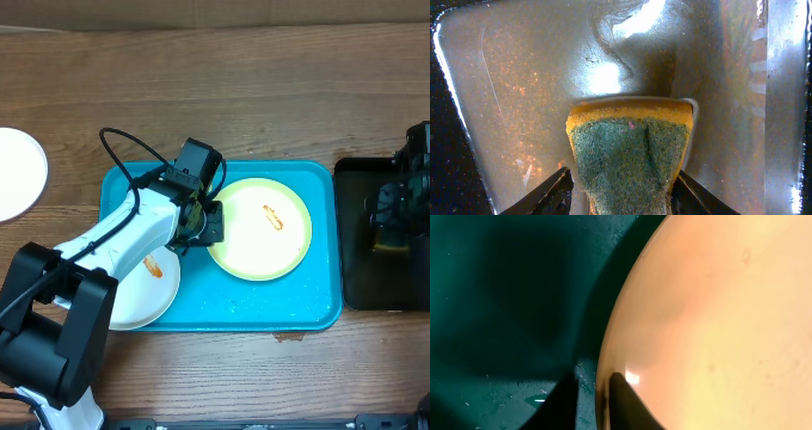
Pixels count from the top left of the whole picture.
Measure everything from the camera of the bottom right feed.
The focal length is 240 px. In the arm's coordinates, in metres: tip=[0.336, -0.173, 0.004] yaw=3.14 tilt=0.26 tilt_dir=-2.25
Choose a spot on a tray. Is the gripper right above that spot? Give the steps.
Tray: pixel (467, 275)
Spot straight below the gripper: (588, 374)
Gap right in the image ≈ -0.043 m
Gap up in the image ≈ 0.043 m
Image right, in the arm's axes = (cos(yaw), sin(yaw)) = (cos(3.14), sin(3.14)) = (-1.000, 0.002)
Image up, in the arm's axes = (-sin(yaw), cos(yaw)) = (-0.002, -1.000)
Move = gap right · image right + gap up · image up = -0.043 · (-1.000, 0.002) + 0.043 · (-0.002, -1.000) = (0.043, -0.043) m
New position = tip + move = (0.336, -0.173) + (0.043, -0.043) = (0.379, -0.216) m
Length of the move = √(0.043² + (-0.043)²) = 0.061 m
Lined up (within 0.02 m)? 0.061 ≥ 0.02, so no
